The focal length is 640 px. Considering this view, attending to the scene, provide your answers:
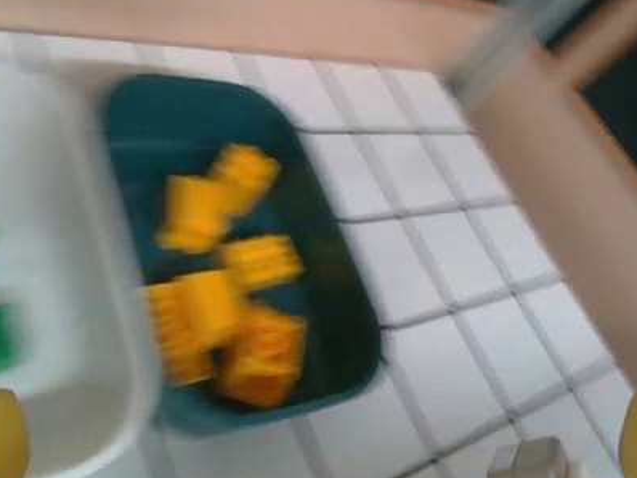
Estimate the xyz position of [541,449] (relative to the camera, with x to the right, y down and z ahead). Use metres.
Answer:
(0.077, 0.073, 0.226)

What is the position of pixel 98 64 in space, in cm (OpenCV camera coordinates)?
(-17.4, -13.8, 49.1)

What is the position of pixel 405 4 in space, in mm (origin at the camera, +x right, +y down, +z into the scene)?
(91, -247, 652)

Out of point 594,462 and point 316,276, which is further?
point 594,462

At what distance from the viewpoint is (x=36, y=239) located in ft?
1.270

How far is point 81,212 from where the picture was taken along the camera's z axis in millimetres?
364

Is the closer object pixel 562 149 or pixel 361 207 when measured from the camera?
pixel 361 207

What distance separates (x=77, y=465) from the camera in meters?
0.281

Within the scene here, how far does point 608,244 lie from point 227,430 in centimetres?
51.7

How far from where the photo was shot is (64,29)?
0.486 metres

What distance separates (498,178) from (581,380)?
9.45 inches

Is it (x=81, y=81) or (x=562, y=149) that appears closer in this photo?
(x=81, y=81)

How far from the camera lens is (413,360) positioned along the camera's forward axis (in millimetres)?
511

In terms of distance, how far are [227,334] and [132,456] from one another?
0.085m

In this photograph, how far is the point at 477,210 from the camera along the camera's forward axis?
67.5 cm

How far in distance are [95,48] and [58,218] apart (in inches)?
6.98

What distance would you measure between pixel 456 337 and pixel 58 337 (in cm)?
32.7

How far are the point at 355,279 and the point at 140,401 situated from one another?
0.178m

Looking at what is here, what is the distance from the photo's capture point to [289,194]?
1.585ft

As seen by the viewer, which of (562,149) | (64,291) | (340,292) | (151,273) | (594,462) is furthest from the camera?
(562,149)

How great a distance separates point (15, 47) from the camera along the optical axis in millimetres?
455

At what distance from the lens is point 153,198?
45.0cm

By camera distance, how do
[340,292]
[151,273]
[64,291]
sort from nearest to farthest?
[64,291] → [151,273] → [340,292]
